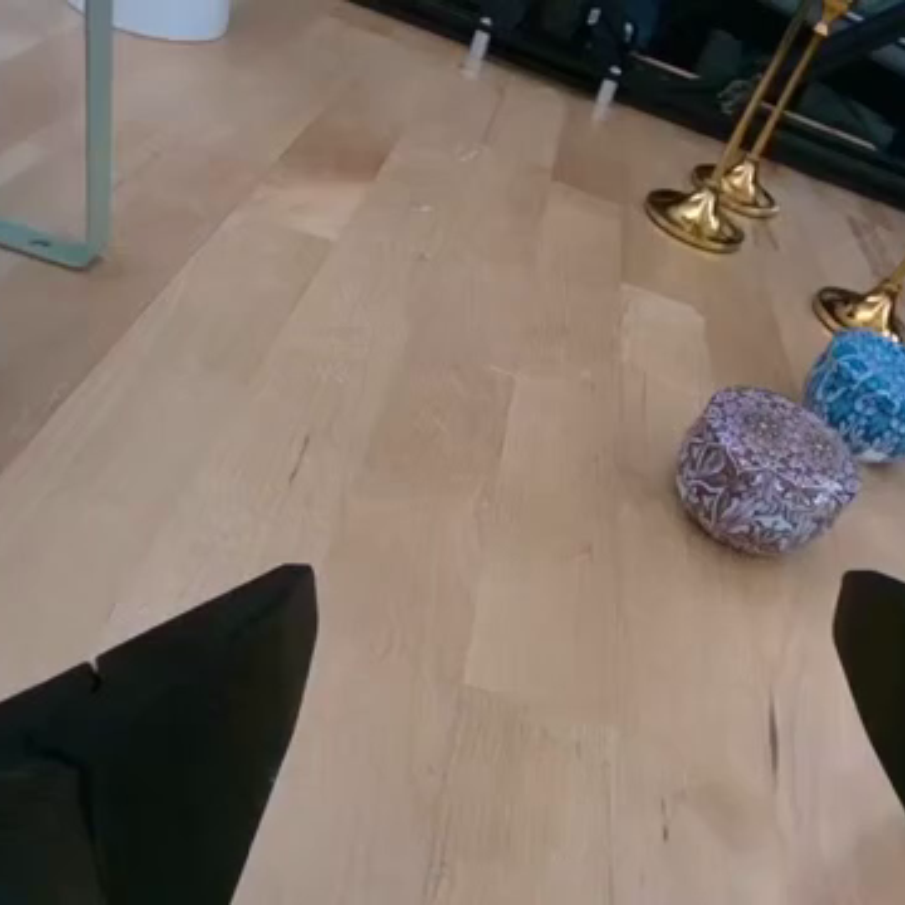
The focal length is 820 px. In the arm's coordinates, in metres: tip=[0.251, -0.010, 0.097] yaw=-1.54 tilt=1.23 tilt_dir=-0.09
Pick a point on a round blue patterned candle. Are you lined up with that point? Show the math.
Round blue patterned candle: at (878, 390)
Going straight down, the gripper lands: below the picture
Gap right in the picture ≈ 0.194 m
Gap up in the picture ≈ 0.228 m
Picture right, in the arm's axes = (cos(yaw), sin(yaw)) = (cos(-1.54), sin(-1.54)) = (0.031, -1.000)
Picture up, in the arm's axes = (-sin(yaw), cos(yaw)) = (1.000, 0.031)
Move = gap right * picture right + gap up * picture up = 0.194 * (0.031, -1.000) + 0.228 * (1.000, 0.031) = (0.234, -0.187) m
New position = tip + move = (0.251, -0.010) + (0.234, -0.187) = (0.485, -0.197) m
Distance to move = sqrt(0.234^2 + (-0.187)^2) = 0.300 m
Lined up (within 0.02 m)? 0.300 >= 0.02, so no
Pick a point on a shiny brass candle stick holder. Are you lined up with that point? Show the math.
Shiny brass candle stick holder: at (850, 310)
Going straight down, the gripper lands: below the picture
Gap right in the picture ≈ 0.245 m
Gap up in the picture ≈ 0.362 m
Picture right, in the arm's axes = (cos(yaw), sin(yaw)) = (cos(-1.54), sin(-1.54)) = (0.031, -1.000)
Picture up, in the arm's axes = (-sin(yaw), cos(yaw)) = (1.000, 0.031)
Move = gap right * picture right + gap up * picture up = 0.245 * (0.031, -1.000) + 0.362 * (1.000, 0.031) = (0.370, -0.234) m
New position = tip + move = (0.251, -0.010) + (0.370, -0.234) = (0.621, -0.244) m
Distance to move = sqrt(0.370^2 + (-0.234)^2) = 0.438 m
Lined up (within 0.02 m)? 0.438 >= 0.02, so no
